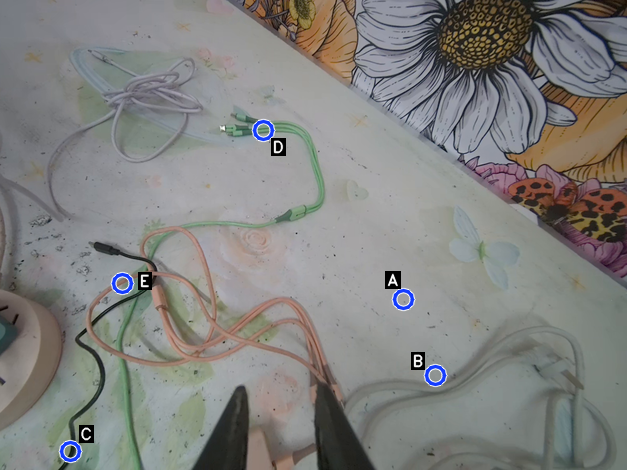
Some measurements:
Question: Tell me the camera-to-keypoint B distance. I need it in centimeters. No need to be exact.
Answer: 29cm

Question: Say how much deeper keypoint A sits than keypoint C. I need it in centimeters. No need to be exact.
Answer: 15cm

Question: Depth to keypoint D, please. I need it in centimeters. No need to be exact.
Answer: 37cm

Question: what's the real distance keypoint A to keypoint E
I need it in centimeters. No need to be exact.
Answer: 30cm

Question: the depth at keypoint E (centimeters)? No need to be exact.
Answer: 23cm

